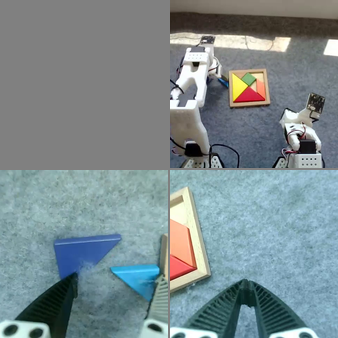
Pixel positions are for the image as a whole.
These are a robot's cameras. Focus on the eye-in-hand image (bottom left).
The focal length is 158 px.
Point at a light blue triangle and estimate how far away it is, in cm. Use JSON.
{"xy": [138, 276], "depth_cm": 11.7}
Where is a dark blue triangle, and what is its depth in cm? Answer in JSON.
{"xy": [79, 252], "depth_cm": 11.6}
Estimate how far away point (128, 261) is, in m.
0.122
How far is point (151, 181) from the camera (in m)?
0.102
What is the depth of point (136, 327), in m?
0.146
